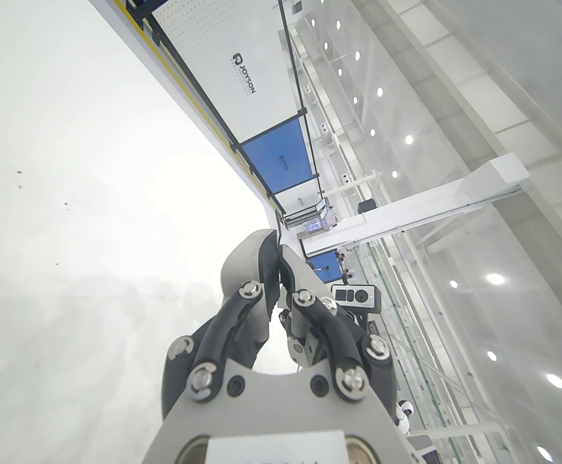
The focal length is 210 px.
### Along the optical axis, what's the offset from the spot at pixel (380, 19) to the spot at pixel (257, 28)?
about -9ft

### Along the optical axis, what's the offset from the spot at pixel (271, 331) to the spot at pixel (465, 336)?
about 13ft

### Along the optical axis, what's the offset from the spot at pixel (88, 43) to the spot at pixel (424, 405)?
about 16ft

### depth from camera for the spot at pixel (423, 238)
about 16ft

